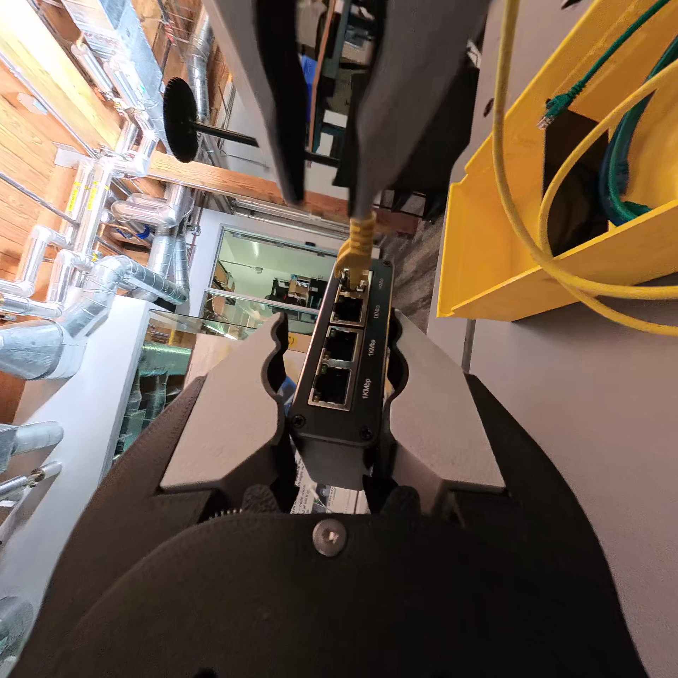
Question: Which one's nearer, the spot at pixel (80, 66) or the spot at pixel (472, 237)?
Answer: The spot at pixel (472, 237).

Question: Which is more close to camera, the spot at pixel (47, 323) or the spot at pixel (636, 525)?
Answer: The spot at pixel (636, 525).

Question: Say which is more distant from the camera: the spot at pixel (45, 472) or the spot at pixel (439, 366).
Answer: The spot at pixel (45, 472).

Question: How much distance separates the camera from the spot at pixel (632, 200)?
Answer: 26.6cm.

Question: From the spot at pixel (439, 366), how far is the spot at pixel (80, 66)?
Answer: 392.1cm.

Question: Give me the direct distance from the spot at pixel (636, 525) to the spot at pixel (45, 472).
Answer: 329.9cm.

